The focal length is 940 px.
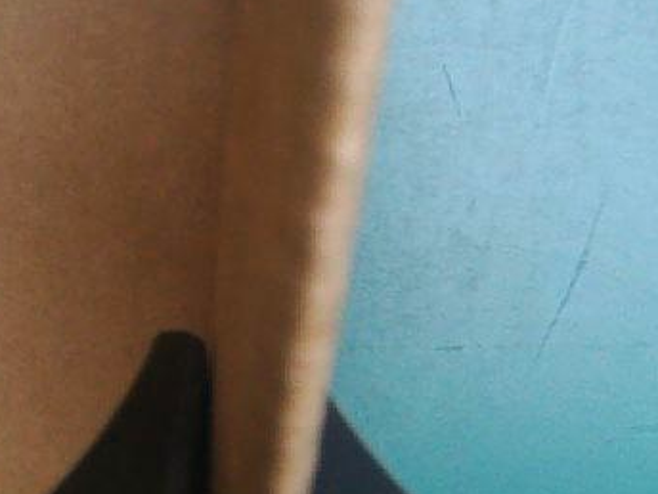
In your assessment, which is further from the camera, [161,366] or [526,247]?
[526,247]

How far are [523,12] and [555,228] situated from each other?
5.4 cm

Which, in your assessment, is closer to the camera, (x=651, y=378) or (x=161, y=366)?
(x=161, y=366)

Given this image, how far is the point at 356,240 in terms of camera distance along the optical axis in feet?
0.776

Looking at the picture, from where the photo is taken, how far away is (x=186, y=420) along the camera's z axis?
96 mm

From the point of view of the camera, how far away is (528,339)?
24.8 centimetres

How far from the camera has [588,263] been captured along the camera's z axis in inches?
9.69

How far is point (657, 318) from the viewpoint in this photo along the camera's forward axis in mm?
251

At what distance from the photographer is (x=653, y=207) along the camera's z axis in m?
0.245

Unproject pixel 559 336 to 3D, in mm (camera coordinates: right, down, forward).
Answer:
(57, 22, 249)

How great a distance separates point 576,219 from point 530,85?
0.035m

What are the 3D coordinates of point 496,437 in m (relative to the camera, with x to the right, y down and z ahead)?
(0.041, 0.047, 0.253)

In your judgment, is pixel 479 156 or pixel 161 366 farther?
pixel 479 156

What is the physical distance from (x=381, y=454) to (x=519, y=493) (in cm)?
3.7

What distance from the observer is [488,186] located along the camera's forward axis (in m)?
0.239

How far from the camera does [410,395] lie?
0.247 m

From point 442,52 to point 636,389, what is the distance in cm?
9.8

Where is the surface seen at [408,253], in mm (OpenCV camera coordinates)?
(19, 1, 240)

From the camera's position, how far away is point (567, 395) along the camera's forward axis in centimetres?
25.3

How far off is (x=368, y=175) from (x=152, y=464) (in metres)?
0.153

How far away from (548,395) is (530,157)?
2.37 inches
